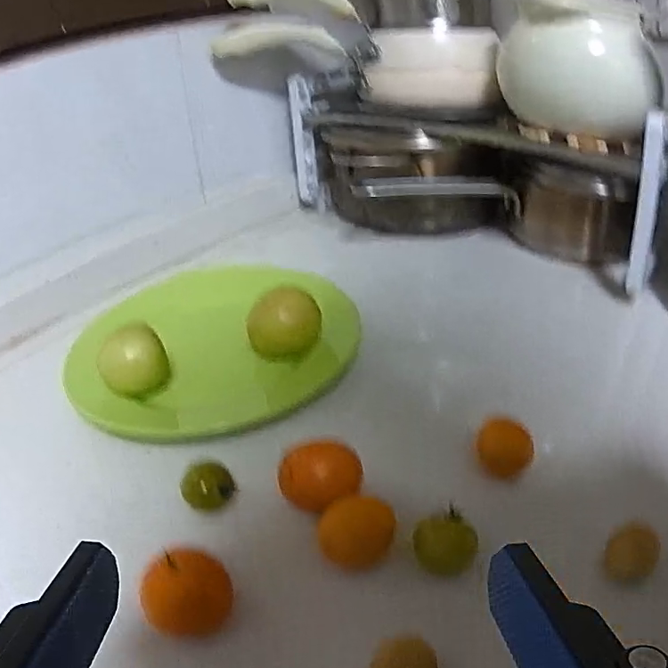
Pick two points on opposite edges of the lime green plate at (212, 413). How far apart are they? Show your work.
Actual size ≈ 22.1 cm
Endpoints: (68, 400), (355, 305)
Apparent size = √((355 - 68)² + (400 - 305)²) = 302 px
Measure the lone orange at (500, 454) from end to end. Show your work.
Actual size ≈ 3.3 cm
Endpoints: (489, 476), (517, 422)
Apparent size = √((517 - 489)² + (476 - 422)²) = 61 px
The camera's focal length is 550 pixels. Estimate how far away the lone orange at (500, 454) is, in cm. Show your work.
Distance = focal length × actual size / apparent size = 550 × 3.3 / 61 = 29.8 cm
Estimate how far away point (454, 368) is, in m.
0.371
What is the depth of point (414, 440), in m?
0.320
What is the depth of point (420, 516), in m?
0.274
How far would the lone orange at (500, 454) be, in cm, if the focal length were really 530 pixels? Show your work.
Distance = focal length × actual size / apparent size = 530 × 3.3 / 61 = 28.7 cm
